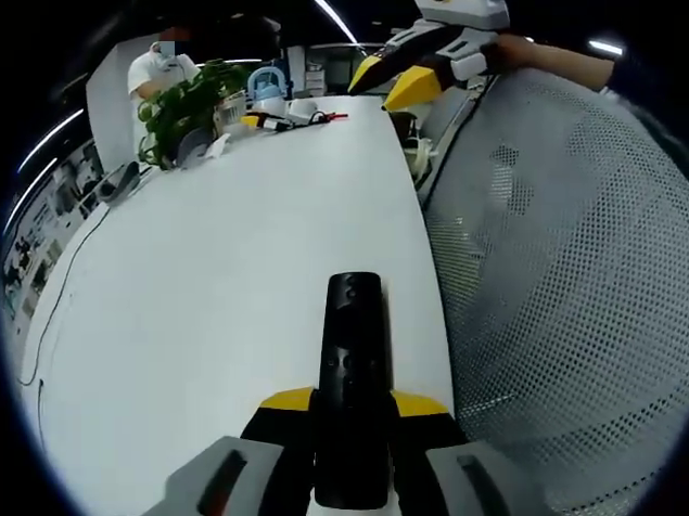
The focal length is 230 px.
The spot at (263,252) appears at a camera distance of 20.5cm.
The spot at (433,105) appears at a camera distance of 99.1cm.
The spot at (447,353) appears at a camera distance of 13.1cm.
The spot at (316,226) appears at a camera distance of 22.7cm.
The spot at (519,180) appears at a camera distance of 12.0cm.
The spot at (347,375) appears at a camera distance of 10.3cm.
